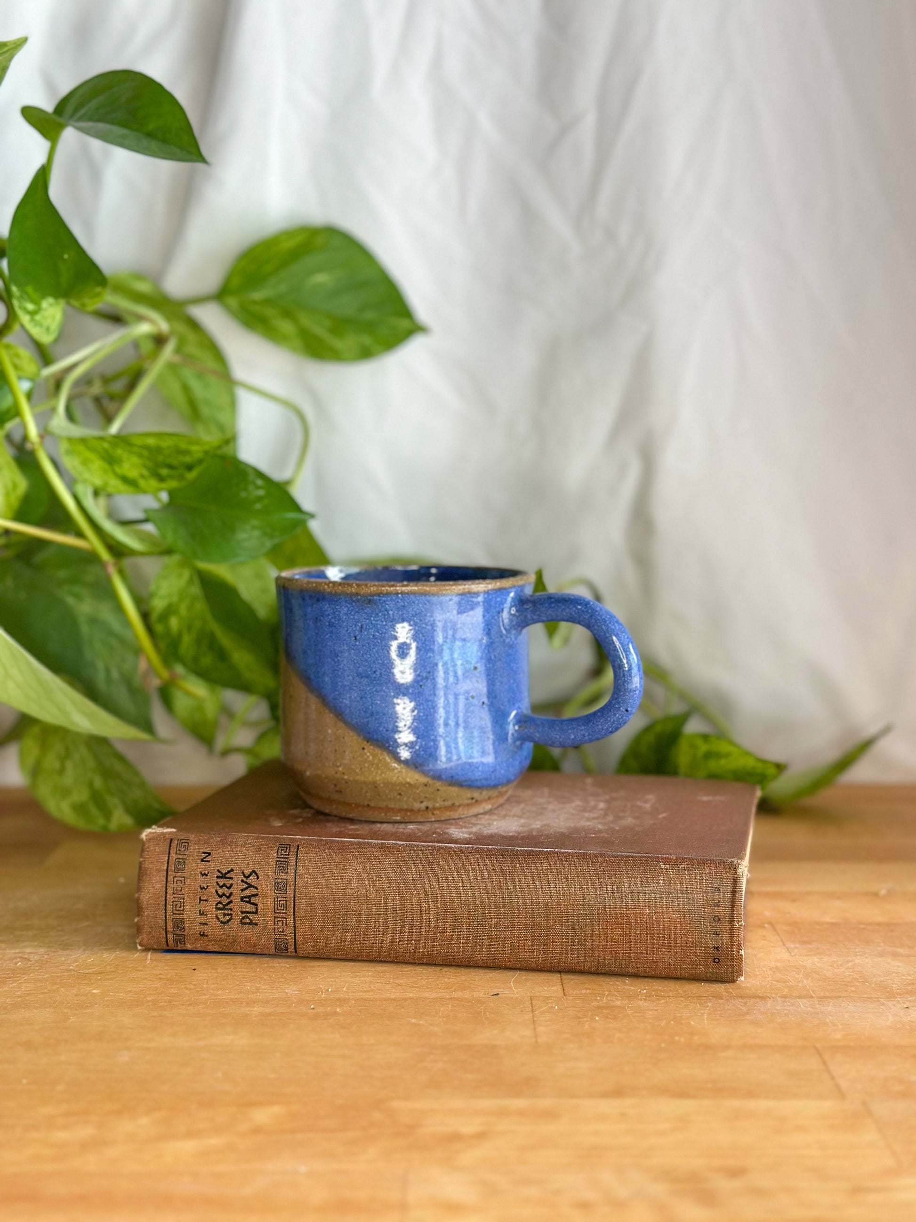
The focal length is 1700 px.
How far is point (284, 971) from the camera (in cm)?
55.9
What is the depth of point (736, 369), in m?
0.751
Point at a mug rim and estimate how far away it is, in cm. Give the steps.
Position in the image: (401, 586)
Opposite edges: (276, 579), (533, 579)
Size in the image = 533 - 276 = 257 px
Physical size: about 8.9 cm
Depth = focal length * physical size / size in the image = 1700 * 8.9 / 257 = 58.9 cm
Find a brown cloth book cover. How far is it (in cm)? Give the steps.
Position in the image: (464, 879)
Opposite edges: (142, 879), (743, 879)
Size in the image = 743 - 142 = 601 px
Physical size: about 20.0 cm
Depth = focal length * physical size / size in the image = 1700 * 20.0 / 601 = 56.6 cm
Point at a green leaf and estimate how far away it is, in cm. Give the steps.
Position in the image: (317, 296)
Opposite edges: (231, 269), (421, 327)
Size in the image = sqrt((421 - 231)^2 + (327 - 269)^2) = 199 px
Physical size: about 8.7 cm
Depth = focal length * physical size / size in the image = 1700 * 8.7 / 199 = 74.3 cm
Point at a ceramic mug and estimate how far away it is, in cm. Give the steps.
Position in the image: (426, 687)
Opposite edges: (282, 699), (641, 667)
Size in the image = sqrt((641 - 282)^2 + (699 - 667)^2) = 360 px
Physical size: about 12.5 cm
Depth = focal length * physical size / size in the image = 1700 * 12.5 / 360 = 59.0 cm
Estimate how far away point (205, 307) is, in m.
0.766
